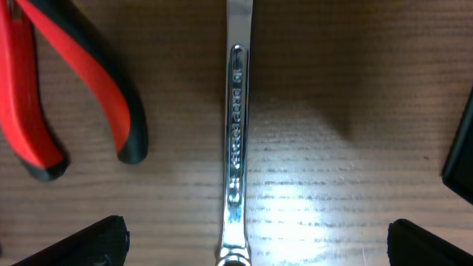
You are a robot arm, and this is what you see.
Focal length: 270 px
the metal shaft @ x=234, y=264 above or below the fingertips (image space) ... below
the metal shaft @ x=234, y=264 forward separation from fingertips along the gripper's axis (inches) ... 0.9
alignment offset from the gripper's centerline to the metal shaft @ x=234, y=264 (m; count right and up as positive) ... -0.012, -0.046
